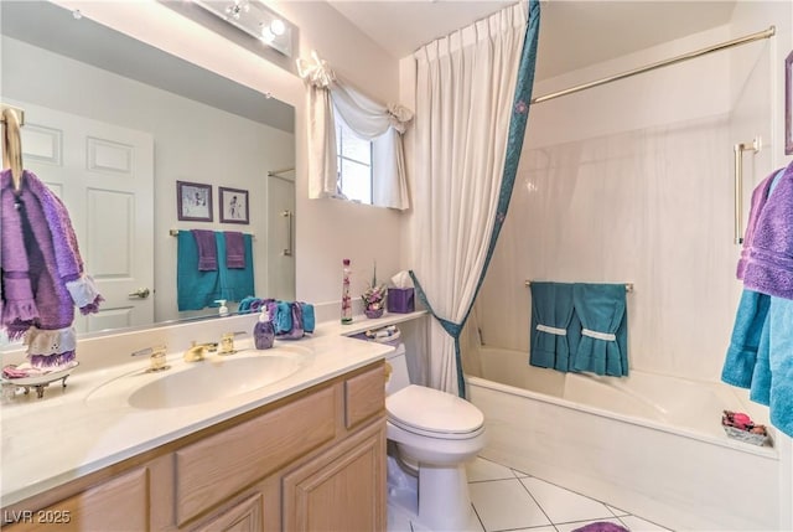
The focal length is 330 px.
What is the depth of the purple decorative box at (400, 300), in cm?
194.6
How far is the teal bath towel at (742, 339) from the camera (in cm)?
95.2
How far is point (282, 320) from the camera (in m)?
1.29
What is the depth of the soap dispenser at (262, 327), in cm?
121.9
